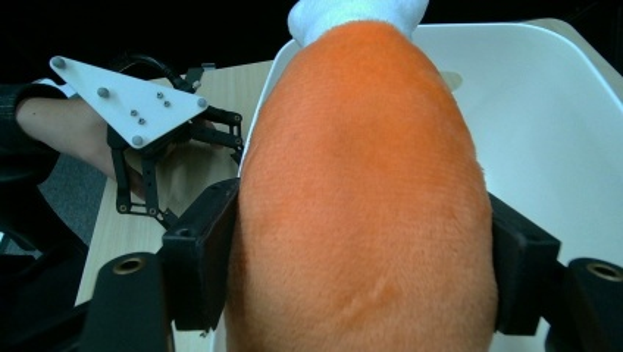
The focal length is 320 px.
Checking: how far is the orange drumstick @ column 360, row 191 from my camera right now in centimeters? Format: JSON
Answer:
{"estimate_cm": 6.5}
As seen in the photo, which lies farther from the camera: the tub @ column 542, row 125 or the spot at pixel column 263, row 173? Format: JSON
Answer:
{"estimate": "tub @ column 542, row 125"}
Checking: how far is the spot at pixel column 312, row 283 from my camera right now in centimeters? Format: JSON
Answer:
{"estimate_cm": 6.2}
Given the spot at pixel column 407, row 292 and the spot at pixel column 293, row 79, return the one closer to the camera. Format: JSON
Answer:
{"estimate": "spot at pixel column 407, row 292"}
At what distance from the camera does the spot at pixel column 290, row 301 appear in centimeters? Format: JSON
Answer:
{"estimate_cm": 6.3}
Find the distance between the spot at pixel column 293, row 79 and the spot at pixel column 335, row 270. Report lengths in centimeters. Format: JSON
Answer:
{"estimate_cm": 4.7}
